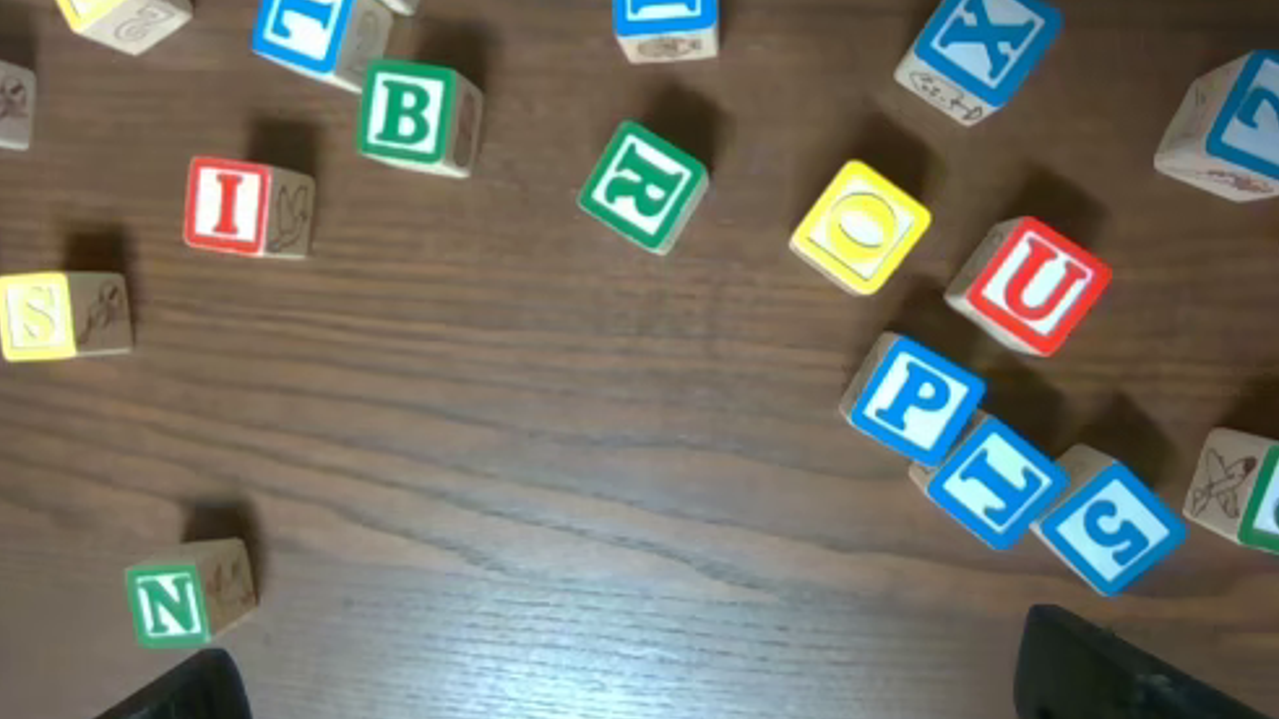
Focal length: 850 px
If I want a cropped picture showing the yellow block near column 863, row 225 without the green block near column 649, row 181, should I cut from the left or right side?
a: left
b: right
a

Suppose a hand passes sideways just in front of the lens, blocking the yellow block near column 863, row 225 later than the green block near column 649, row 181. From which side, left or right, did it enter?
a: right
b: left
b

